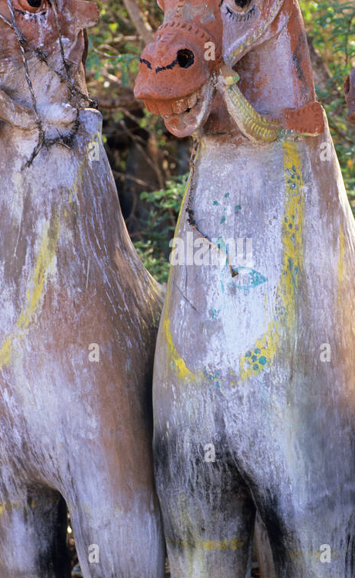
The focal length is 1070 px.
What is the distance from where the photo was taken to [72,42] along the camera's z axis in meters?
3.31

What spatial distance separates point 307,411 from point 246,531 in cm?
42

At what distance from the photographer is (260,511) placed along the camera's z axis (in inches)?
113

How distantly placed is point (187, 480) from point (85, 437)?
358mm

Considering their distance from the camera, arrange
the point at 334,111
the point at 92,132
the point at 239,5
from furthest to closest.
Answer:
the point at 334,111
the point at 92,132
the point at 239,5

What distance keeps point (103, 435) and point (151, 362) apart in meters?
0.28

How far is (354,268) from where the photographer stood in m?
2.98

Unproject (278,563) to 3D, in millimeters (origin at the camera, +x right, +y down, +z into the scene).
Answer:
(272, 742, 2886)

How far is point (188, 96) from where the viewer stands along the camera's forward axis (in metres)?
2.68

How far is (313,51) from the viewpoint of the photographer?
5.96m

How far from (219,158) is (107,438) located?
88 cm

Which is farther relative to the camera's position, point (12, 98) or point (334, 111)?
point (334, 111)

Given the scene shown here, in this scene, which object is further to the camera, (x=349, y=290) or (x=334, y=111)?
(x=334, y=111)

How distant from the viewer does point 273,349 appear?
280cm

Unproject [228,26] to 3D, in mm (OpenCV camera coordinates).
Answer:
(131, -680, 2775)

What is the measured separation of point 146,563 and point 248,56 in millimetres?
1492

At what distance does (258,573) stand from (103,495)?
1695 mm

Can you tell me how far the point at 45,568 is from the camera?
333cm

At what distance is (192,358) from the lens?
2869mm

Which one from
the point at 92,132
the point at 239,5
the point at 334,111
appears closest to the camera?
the point at 239,5

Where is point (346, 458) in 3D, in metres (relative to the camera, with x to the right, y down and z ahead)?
(0.45, 0.45, 2.85)

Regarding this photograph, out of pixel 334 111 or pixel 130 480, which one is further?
pixel 334 111

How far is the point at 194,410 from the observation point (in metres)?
2.87
